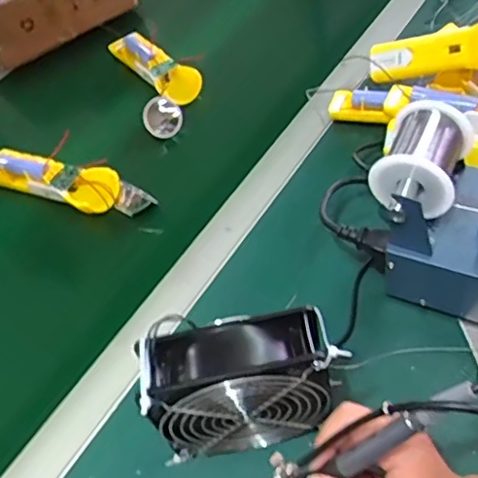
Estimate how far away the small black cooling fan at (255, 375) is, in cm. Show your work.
Edges: (134, 352), (350, 352)
True span ≈ 15.5 cm
Apparent span = 350 − 134 = 216 px
Focal length ≈ 590 px
Distance = focal length × true span ÷ apparent span = 590 × 15.5 ÷ 216 = 42.3 cm
